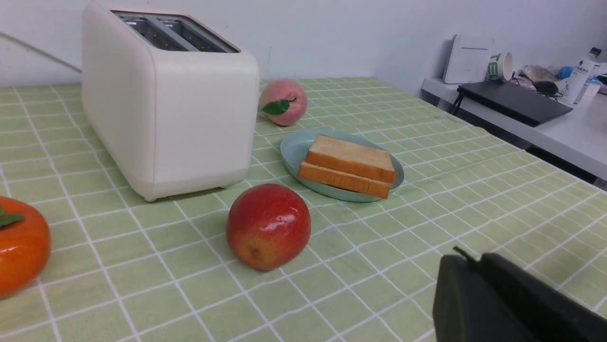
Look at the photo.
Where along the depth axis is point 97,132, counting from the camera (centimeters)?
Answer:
53.2 centimeters or so.
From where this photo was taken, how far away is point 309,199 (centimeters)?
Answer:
It's 54.5 centimeters away.
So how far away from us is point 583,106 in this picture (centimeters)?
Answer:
It's 142.9 centimeters away.
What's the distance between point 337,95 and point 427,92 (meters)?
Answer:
0.483 meters or so.
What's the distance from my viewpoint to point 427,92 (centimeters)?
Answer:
Roughly 131.0 centimeters.
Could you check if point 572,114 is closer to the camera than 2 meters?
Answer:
yes
